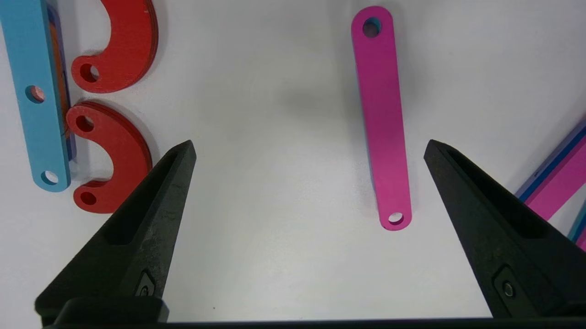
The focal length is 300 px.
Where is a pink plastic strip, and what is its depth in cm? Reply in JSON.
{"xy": [373, 33], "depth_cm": 15.0}
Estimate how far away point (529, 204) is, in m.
0.182
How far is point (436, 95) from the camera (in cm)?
16.6
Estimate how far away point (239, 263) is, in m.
0.216
